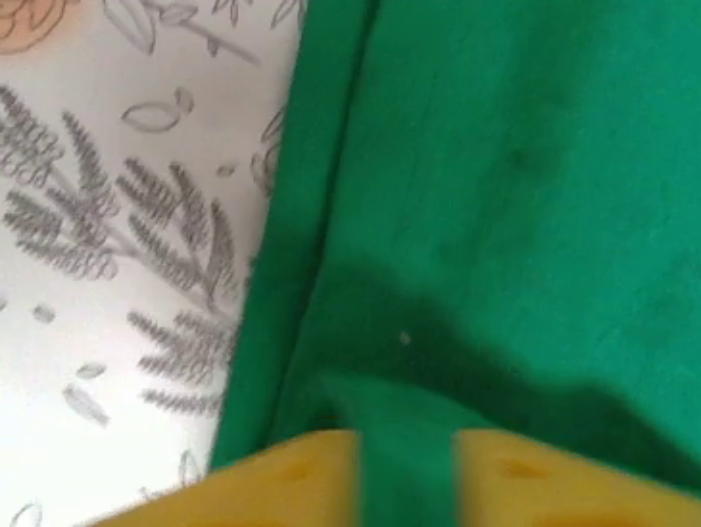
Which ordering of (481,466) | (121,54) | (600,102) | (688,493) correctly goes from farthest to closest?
(688,493) > (600,102) > (121,54) > (481,466)

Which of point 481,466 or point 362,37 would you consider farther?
point 362,37

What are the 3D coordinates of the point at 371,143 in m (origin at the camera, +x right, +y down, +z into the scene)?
(0.004, -0.022, 0.136)

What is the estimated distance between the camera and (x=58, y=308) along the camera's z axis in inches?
5.10

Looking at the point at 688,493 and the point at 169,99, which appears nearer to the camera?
the point at 169,99

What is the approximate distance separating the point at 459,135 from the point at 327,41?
0.031 meters

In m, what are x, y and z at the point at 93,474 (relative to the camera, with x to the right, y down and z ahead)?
(-0.044, 0.036, 0.135)

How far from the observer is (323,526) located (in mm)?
71

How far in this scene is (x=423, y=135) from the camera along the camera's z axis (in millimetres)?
139

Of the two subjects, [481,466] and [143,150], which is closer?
[481,466]

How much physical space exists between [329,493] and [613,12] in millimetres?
114

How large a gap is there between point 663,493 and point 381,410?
0.196 feet

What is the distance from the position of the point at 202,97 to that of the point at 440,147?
4.5 cm

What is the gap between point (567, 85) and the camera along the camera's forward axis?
0.144 metres

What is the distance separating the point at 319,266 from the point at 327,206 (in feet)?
0.036

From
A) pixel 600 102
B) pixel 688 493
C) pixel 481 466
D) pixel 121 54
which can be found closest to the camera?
pixel 481 466

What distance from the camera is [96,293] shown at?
131 mm

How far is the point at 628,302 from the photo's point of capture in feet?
0.509

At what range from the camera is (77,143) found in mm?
126

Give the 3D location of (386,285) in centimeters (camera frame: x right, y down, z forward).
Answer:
(0.7, 0.4, 14.0)

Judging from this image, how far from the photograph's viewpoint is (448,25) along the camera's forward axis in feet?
0.451

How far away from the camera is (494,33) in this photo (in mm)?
141

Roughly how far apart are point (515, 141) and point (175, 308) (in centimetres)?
7.1
